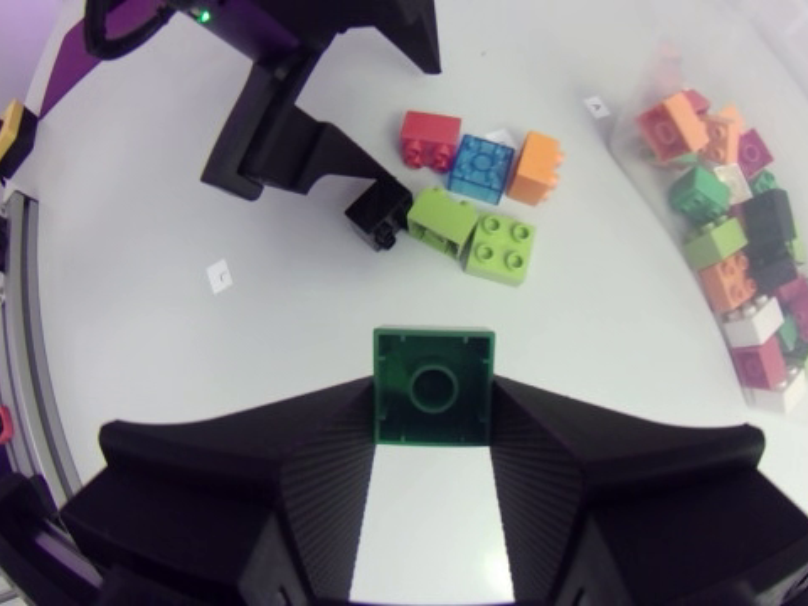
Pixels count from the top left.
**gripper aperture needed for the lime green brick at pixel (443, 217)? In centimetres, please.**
3.3 centimetres

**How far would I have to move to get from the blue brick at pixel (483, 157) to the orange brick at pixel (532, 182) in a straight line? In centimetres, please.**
3.3 centimetres

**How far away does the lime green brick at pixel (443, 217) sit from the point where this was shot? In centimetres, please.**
18.9 centimetres

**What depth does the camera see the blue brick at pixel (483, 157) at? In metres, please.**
0.210 metres

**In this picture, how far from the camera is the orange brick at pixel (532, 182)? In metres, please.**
0.198 metres

